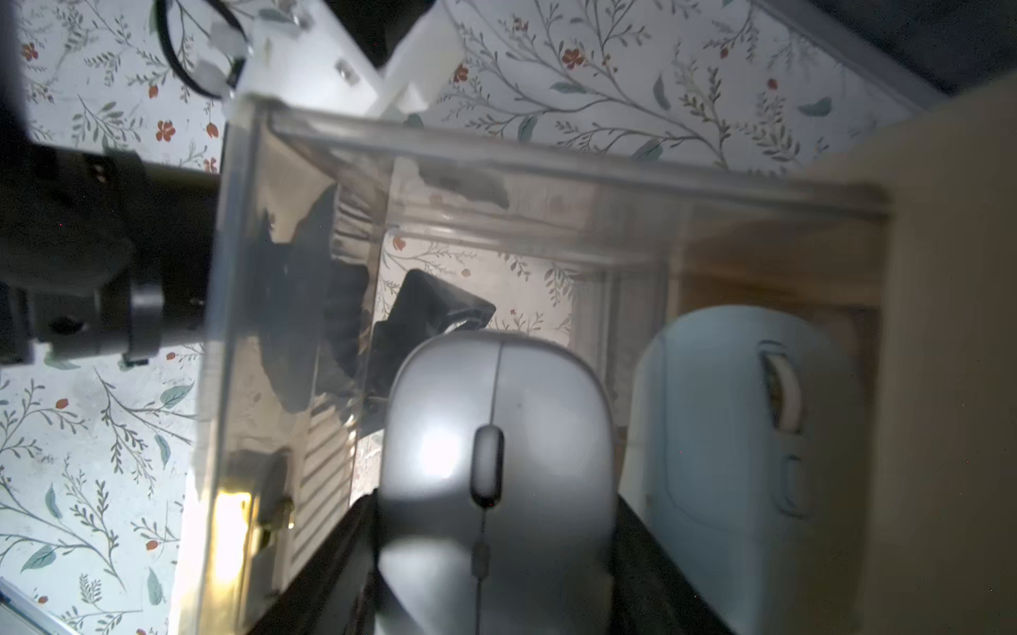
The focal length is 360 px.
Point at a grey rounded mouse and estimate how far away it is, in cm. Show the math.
Location: (482, 570)
Edge pixels: (380, 482), (613, 485)
Apparent size = √((613 - 380)² + (485 - 482)²) = 233 px
True size ≈ 5.1 cm
Depth = focal length × true size / apparent size = 360 × 5.1 / 233 = 7.9 cm
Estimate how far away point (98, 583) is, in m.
0.30
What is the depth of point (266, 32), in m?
0.10
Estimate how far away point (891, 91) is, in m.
0.27
